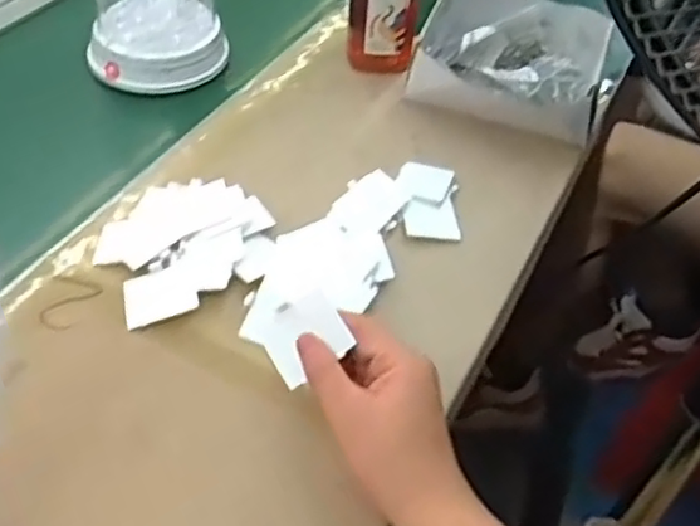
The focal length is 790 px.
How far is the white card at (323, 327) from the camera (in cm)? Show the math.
Edge pixels: (270, 358), (340, 315)
True size ~ 5.5 cm
Size in the image = sqrt((340 - 270)**2 + (358 - 315)**2) = 82 px
Depth = focal length * true size / size in the image = 790 * 5.5 / 82 = 53.0 cm
